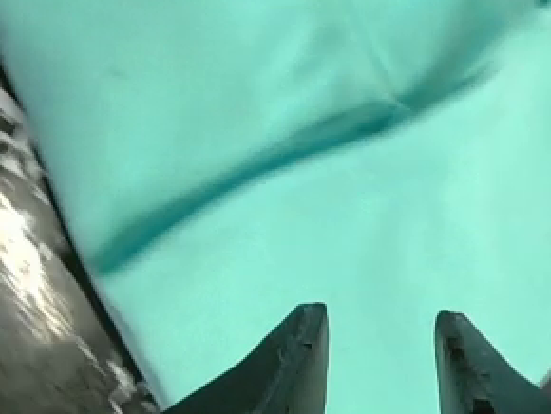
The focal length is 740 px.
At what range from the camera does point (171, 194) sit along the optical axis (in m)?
0.214

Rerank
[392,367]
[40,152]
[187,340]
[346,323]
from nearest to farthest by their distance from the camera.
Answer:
1. [40,152]
2. [187,340]
3. [346,323]
4. [392,367]

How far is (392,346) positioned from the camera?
0.275 m

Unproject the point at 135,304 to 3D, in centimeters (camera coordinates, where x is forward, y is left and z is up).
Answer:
(21.2, 3.8, -2.7)

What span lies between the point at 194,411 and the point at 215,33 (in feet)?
0.458

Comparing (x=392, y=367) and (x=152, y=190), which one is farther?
(x=392, y=367)

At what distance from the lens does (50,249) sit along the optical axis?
0.209 m

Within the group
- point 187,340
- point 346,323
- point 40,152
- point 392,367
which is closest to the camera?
point 40,152

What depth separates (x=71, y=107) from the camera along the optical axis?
0.638 ft

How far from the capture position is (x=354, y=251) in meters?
0.251

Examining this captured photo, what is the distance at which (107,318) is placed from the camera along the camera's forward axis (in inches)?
8.86

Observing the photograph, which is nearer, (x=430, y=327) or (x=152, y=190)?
(x=152, y=190)

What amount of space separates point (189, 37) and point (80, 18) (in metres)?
0.029

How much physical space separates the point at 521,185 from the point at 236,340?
0.472 ft

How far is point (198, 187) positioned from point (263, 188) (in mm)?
20

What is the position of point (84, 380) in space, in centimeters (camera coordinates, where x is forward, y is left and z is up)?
(22.5, 5.5, -5.1)

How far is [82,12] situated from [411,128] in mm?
115

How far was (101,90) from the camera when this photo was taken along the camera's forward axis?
0.643 ft

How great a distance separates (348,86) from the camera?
0.241m

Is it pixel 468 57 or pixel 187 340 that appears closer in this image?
pixel 187 340

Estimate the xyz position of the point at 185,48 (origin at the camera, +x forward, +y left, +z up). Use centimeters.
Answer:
(20.6, 2.3, 4.2)

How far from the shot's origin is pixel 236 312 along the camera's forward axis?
0.753 ft

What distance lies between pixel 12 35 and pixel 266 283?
9.9cm
